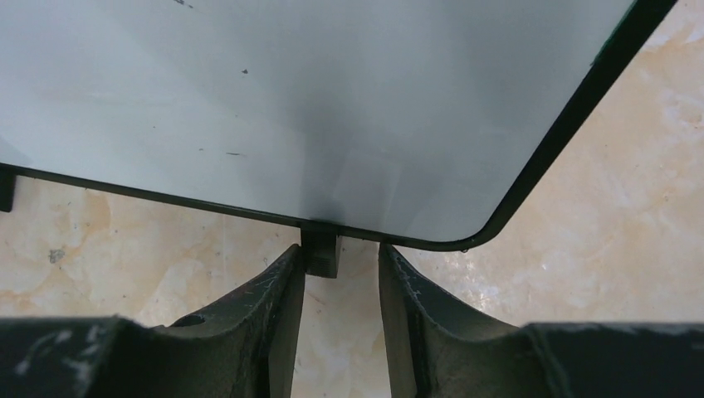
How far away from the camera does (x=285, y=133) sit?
0.312 ft

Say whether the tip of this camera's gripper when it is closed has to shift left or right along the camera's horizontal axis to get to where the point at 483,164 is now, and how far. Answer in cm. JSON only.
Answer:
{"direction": "right", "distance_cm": 3.8}

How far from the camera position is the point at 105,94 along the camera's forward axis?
94 millimetres

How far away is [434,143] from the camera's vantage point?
0.09 metres

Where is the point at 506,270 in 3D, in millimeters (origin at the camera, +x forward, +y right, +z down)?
(163, 70, 32)

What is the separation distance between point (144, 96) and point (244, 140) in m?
0.03

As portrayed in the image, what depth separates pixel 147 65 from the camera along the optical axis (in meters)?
0.08

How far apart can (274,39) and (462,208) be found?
0.07 metres

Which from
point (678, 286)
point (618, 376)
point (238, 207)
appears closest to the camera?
point (618, 376)

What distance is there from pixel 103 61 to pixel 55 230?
0.12 metres

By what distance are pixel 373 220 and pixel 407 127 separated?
0.148 feet

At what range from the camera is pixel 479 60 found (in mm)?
70

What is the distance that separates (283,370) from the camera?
9.4cm

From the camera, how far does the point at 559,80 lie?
7.1 centimetres

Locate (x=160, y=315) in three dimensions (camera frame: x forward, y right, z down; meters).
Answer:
(0.164, -0.088, 0.053)

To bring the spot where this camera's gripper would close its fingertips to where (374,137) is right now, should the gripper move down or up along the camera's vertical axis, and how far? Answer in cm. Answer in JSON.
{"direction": "up", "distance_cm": 3.7}

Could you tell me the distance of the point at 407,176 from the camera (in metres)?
0.10

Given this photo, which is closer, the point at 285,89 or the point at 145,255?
the point at 285,89

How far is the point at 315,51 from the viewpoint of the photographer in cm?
7.4

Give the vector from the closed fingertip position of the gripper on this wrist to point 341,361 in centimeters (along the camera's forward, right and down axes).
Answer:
(1.3, -0.1, 5.2)

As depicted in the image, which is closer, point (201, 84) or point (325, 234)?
point (201, 84)

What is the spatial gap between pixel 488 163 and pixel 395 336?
51 millimetres

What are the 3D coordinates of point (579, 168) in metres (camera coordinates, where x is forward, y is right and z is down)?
(0.165, 0.105, -0.015)

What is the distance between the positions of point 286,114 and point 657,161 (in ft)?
0.57

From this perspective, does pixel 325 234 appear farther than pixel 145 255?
No

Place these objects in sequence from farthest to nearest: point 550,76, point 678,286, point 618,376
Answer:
point 678,286
point 550,76
point 618,376

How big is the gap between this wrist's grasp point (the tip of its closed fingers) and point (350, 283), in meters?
0.02
